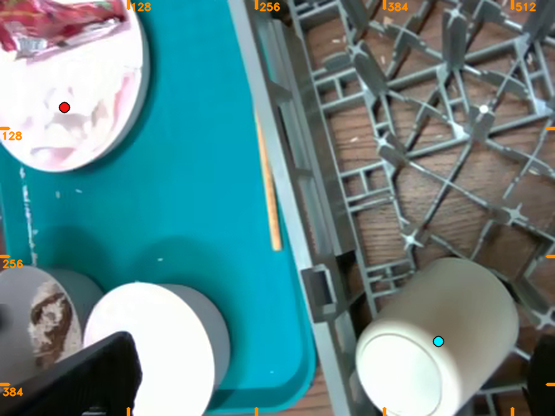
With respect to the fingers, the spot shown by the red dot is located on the left.
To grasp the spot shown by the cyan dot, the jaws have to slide right.
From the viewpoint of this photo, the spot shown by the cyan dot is 186 millimeters away.
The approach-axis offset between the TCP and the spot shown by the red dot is 309 millimeters.
